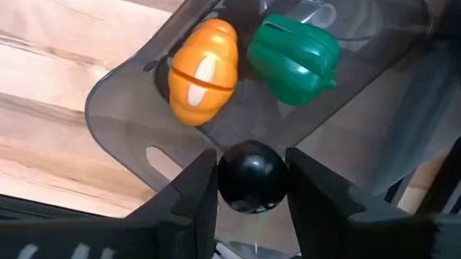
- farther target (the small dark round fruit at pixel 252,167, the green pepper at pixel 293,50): the green pepper
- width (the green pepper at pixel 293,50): 5.2 centimeters
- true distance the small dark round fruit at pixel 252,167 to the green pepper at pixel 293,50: 9.2 centimeters
